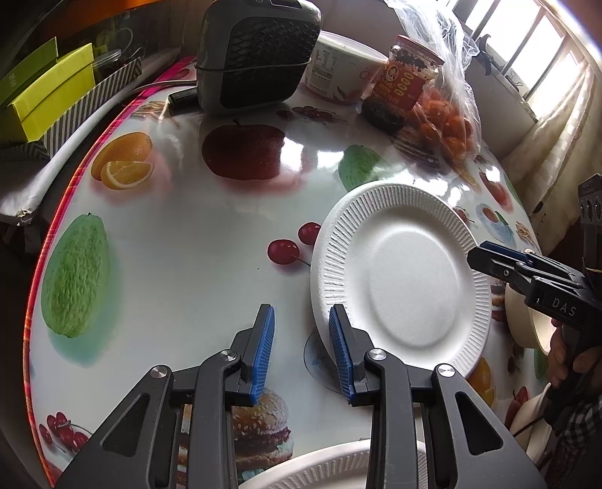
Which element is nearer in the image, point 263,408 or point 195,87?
point 263,408

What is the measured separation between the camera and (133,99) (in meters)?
0.193

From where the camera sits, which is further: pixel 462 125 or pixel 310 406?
pixel 462 125

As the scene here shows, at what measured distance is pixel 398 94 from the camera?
21.5 centimetres

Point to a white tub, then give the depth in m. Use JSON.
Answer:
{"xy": [342, 71], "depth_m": 0.222}

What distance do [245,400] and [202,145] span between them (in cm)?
19.4

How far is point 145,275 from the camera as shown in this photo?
0.394 ft

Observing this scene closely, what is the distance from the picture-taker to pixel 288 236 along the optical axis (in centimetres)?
15.7

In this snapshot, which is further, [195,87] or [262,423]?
[195,87]

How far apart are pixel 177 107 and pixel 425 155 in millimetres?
319

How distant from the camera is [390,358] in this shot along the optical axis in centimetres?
7.4

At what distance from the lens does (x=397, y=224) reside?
6.86 inches

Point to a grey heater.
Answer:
(256, 52)

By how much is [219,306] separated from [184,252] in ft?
0.135

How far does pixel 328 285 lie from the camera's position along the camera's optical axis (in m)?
0.134

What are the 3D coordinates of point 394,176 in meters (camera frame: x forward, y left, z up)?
(0.220, -0.100, 0.080)

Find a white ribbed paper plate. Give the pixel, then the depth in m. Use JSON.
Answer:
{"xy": [402, 278], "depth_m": 0.159}

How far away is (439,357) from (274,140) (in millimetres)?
233

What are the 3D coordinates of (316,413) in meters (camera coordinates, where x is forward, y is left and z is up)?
(0.112, -0.010, -0.094)

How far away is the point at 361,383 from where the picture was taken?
0.225 feet
